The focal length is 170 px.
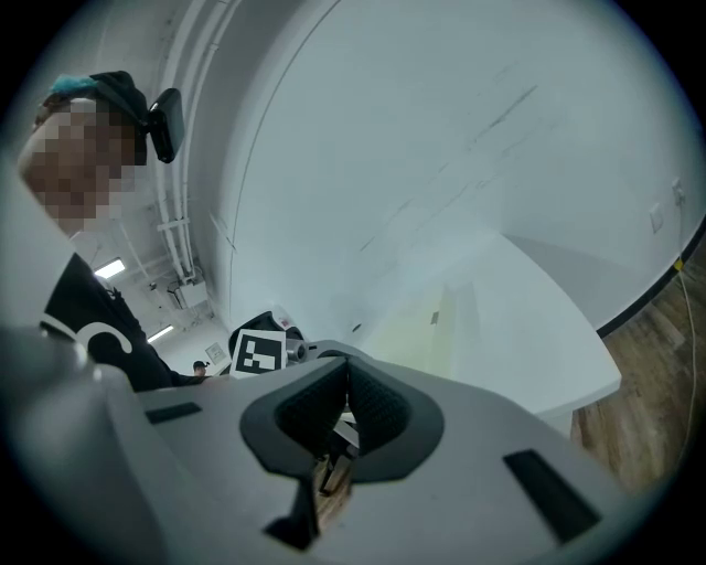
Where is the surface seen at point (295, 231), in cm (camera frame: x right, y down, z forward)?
(-36.0, -29.4, 100.9)

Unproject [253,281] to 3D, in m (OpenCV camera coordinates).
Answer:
(-1.069, 0.050, 1.657)

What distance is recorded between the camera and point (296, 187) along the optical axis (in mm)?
863

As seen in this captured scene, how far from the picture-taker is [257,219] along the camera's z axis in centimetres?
117.8

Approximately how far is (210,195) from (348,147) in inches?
78.86

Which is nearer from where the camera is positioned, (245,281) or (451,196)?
(451,196)

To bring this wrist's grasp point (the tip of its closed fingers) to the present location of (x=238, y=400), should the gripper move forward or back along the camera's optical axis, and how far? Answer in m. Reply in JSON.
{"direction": "back", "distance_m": 0.059}

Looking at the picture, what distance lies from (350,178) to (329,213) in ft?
0.691

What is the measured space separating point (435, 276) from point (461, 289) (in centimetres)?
25.0

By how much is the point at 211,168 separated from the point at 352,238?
1951mm

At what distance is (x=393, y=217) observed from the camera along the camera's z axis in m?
0.668

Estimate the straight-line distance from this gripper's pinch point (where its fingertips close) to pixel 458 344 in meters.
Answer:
0.282

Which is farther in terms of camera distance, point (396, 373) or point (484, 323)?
point (484, 323)

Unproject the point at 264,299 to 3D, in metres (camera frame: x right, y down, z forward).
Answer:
(-0.943, 0.240, 1.668)

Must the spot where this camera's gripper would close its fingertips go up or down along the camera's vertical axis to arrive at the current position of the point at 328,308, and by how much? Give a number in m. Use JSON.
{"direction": "down", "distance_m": 0.164}

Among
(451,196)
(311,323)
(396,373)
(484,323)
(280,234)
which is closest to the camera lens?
(396,373)

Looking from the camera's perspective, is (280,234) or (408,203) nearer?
(408,203)

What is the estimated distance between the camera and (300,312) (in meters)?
1.371

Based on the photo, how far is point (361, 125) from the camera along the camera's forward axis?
55.4cm

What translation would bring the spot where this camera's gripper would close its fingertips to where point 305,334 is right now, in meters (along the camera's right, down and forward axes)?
(-0.436, 0.495, 1.399)

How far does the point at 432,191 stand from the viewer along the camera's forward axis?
0.544 meters

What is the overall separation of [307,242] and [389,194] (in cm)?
57.2

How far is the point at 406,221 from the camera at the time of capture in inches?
25.45

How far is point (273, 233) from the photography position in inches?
44.98

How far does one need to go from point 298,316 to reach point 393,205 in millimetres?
1197

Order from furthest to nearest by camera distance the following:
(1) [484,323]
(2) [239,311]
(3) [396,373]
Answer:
(2) [239,311]
(1) [484,323]
(3) [396,373]

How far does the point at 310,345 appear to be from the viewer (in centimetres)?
24.3
